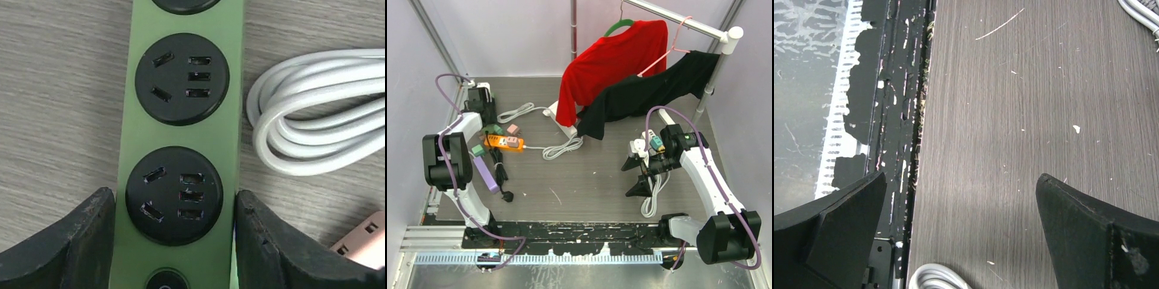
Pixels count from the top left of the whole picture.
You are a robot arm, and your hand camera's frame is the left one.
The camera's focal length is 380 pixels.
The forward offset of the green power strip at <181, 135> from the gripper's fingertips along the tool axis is 1.0 centimetres.
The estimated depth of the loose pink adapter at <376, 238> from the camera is 17.2 centimetres.
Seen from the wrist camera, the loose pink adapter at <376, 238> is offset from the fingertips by 9.4 centimetres to the right.
